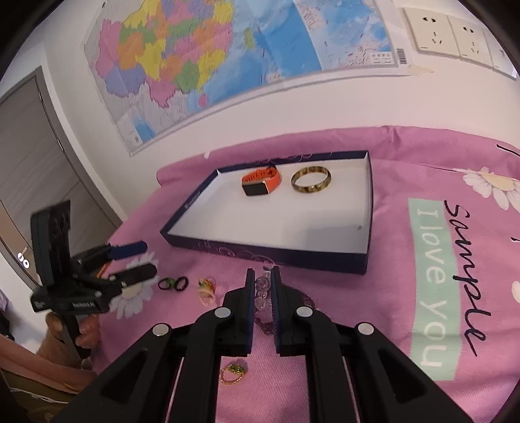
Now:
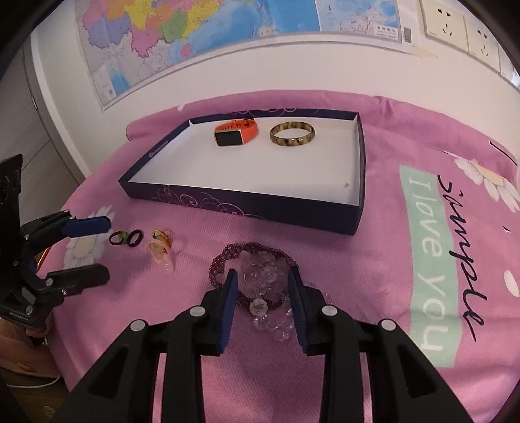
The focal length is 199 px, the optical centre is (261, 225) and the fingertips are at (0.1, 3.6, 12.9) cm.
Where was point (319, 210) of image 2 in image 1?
[333, 258]
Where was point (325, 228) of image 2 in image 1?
[340, 270]
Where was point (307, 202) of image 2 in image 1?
[322, 253]
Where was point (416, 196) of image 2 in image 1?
[423, 227]
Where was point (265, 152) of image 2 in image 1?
[288, 199]
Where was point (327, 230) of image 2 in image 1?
[342, 271]
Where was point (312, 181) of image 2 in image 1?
[330, 226]
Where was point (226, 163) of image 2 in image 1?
[255, 213]
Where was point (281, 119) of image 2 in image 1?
[301, 165]
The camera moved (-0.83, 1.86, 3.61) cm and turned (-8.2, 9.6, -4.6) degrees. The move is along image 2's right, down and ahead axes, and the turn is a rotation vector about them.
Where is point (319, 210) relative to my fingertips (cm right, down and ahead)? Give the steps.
Same point in image 1: (333, 258)
Lens distortion: too large to triangulate
Depth by eye: about 13.5 cm
Right of the camera: about 4.1 cm
Down from the camera: about -1.0 cm
From the fingertips = (right, down, depth) - fingertips = (4.1, -1.0, 13.5) - (0.1, 3.6, 12.9) = (4.0, -4.6, 0.6) cm
Between the fingers? no
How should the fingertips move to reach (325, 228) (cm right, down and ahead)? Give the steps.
Same point in image 1: (340, 270)
Lens distortion: too large to triangulate
Depth by eye: about 14.6 cm
Right of the camera: about 4.9 cm
Down from the camera: about 0.2 cm
From the fingertips = (right, down, depth) - fingertips = (4.9, 0.2, 14.6) - (0.1, 3.6, 12.9) = (4.8, -3.4, 1.7) cm
Between the fingers? no
